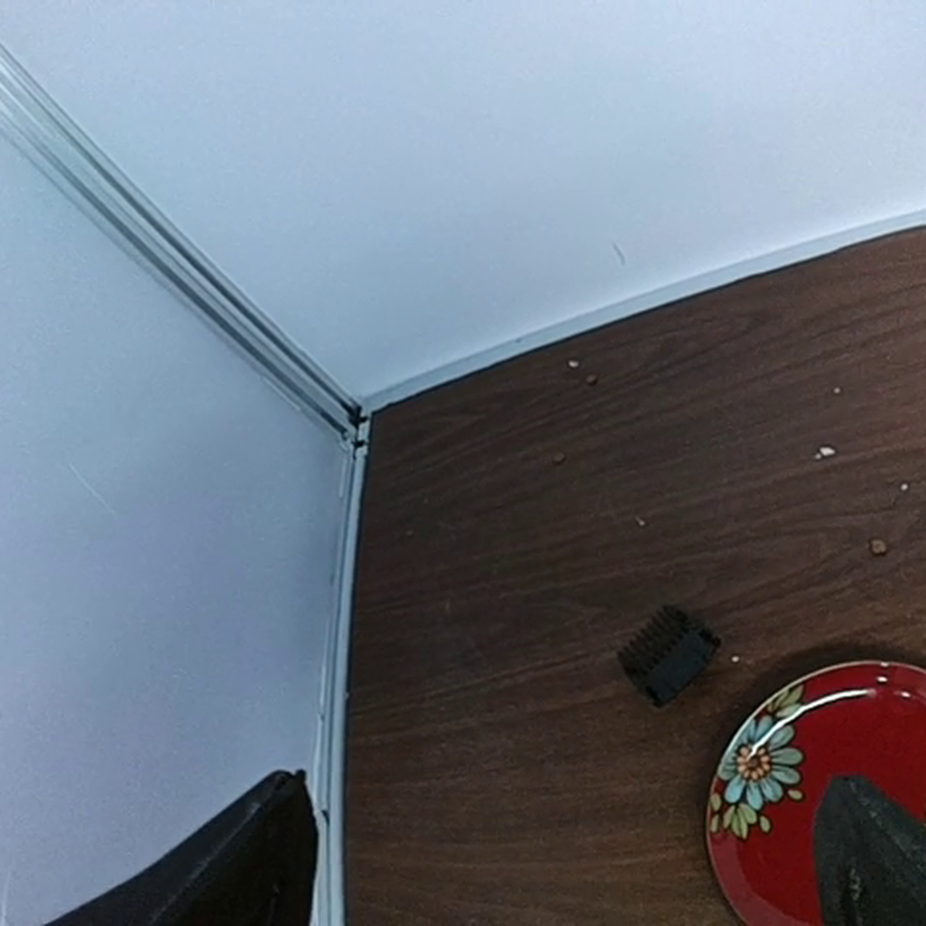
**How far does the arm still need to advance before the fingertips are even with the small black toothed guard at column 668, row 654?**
22.1cm

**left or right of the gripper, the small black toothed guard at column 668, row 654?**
Right

